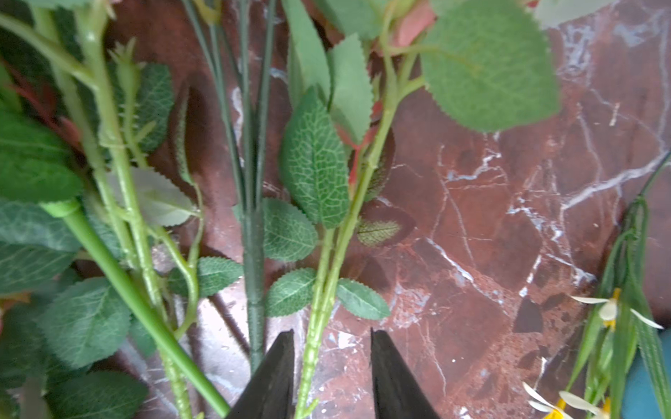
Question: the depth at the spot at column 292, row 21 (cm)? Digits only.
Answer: 7.8

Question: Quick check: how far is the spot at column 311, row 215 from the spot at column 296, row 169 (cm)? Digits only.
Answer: 2.1

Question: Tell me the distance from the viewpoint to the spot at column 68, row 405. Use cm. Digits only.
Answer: 10.5

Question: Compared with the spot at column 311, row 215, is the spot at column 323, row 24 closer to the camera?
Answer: yes

